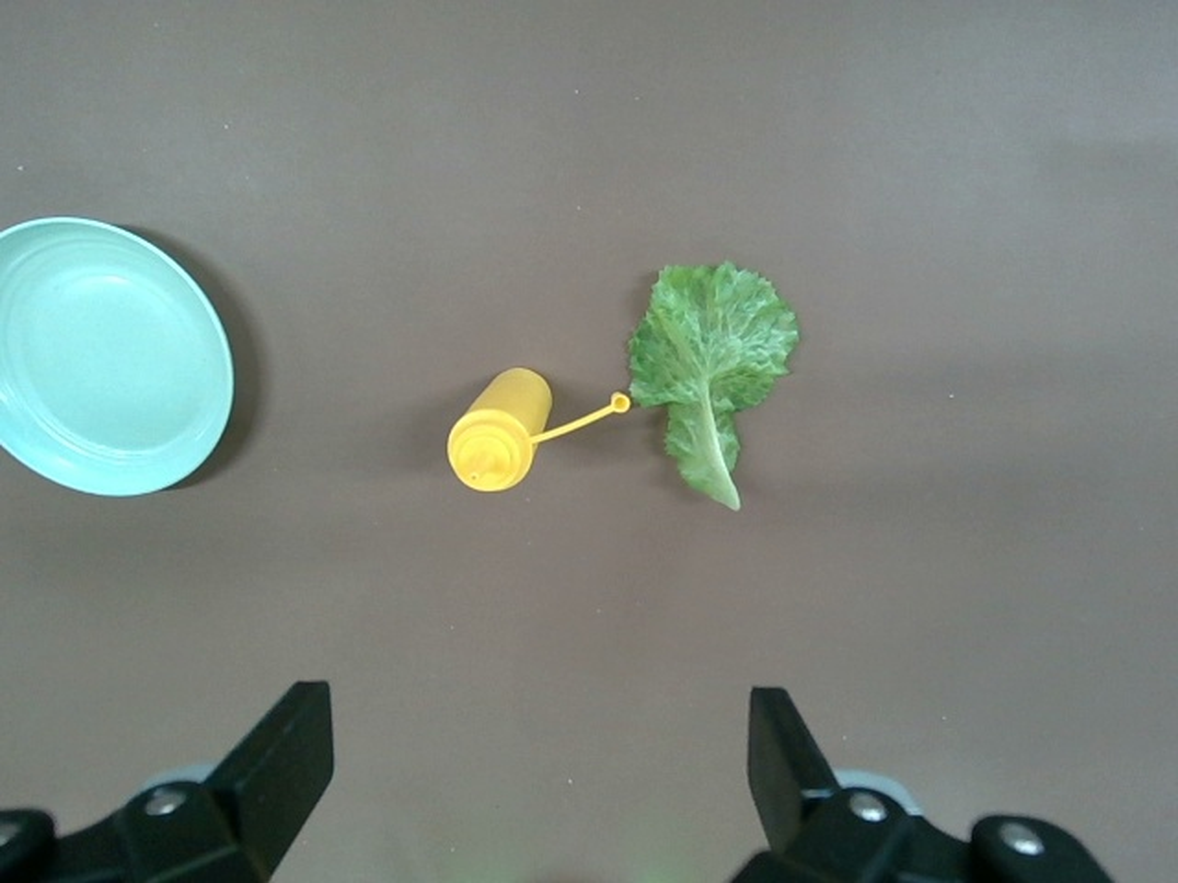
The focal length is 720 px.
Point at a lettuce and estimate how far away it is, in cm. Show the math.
Pixel: (713, 339)
Edges: (673, 456), (739, 269)
Apparent size = √((739 - 673)² + (456 - 269)²) = 198 px
Actual size ≈ 13.9 cm
Depth = focal length × actual size / apparent size = 720 × 13.9 / 198 = 50.5 cm
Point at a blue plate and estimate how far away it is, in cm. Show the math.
Pixel: (116, 366)
Edges: (116, 229), (116, 495)
Apparent size = 495 - 229 = 266 px
Actual size ≈ 19.4 cm
Depth = focal length × actual size / apparent size = 720 × 19.4 / 266 = 52.5 cm
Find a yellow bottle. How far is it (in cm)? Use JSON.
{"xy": [492, 442], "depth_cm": 37.9}
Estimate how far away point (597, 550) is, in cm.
55.9
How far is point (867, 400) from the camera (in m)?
0.523
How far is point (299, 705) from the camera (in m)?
0.136
